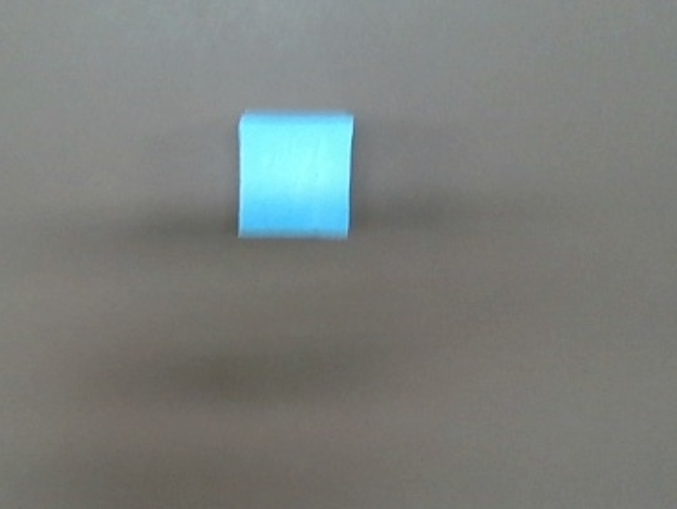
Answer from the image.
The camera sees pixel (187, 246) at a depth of 44.4 cm.
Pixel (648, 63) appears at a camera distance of 44.1 cm.
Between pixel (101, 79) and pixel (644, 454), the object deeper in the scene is pixel (644, 454).
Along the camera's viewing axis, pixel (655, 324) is 48.6 cm out.
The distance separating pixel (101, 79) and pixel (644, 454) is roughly 44.0 cm.
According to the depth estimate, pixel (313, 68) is 42.4 cm from the camera.
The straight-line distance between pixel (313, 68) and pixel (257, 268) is 12.5 cm.
